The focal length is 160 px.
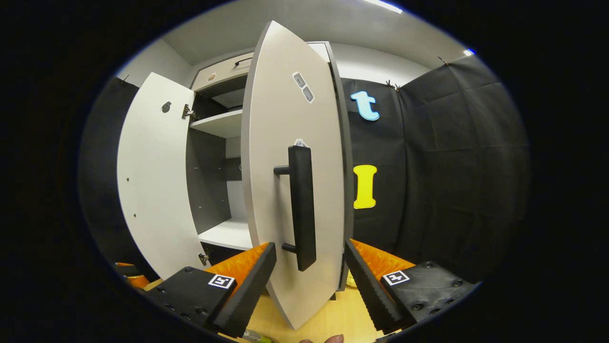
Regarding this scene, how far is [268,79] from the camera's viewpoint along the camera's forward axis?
15.0 cm

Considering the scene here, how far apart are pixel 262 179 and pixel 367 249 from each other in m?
0.124

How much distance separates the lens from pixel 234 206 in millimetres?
681

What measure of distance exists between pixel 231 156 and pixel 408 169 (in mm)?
1122

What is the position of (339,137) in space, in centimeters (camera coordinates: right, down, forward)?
(7.6, -9.6, 32.6)

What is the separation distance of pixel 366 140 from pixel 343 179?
738 mm

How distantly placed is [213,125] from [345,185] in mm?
493

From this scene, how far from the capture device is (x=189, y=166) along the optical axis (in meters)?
0.413

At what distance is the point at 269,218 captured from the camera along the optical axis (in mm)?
149

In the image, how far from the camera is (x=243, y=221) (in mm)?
629

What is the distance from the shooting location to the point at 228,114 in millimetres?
400

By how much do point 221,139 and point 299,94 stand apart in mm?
591

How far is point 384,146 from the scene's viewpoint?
3.068 ft

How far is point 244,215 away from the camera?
0.685 m

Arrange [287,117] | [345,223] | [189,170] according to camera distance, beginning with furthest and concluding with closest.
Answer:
[189,170] > [345,223] > [287,117]

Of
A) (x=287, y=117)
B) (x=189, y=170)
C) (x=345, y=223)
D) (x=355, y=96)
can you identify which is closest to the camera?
(x=287, y=117)

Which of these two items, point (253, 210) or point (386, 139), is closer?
point (253, 210)

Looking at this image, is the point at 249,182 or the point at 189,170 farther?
the point at 189,170

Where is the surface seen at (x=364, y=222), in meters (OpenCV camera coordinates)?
(0.406, 0.367, 0.952)

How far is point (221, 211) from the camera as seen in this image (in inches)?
23.83

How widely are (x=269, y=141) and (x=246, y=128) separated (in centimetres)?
3.0

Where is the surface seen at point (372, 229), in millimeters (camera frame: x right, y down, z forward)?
(479, 443, 955)

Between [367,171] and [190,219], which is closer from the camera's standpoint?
[190,219]
